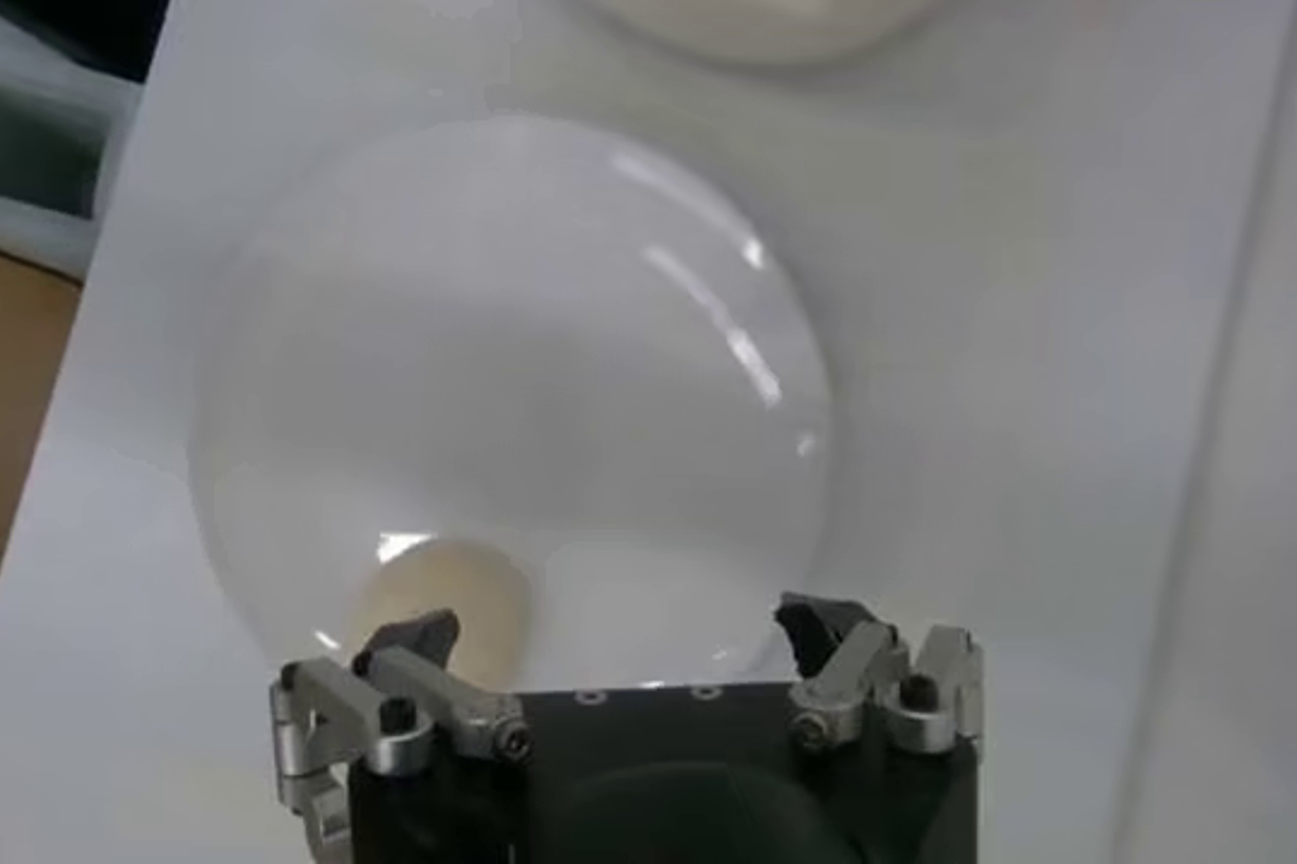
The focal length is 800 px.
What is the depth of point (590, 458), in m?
0.41
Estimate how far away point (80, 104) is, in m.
0.87
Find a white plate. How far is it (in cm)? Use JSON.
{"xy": [511, 367], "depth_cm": 40.5}
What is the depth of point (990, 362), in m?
0.43
